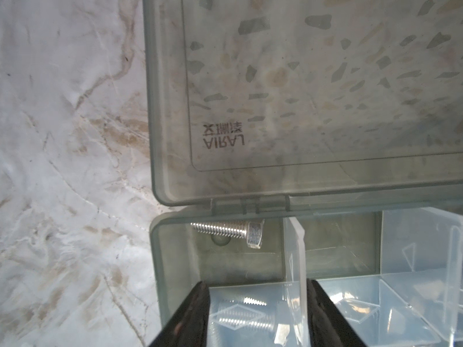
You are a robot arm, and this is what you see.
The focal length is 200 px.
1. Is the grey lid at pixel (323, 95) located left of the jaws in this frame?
no
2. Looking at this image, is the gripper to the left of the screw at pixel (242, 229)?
no
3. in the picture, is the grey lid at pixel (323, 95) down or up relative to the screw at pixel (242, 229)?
up
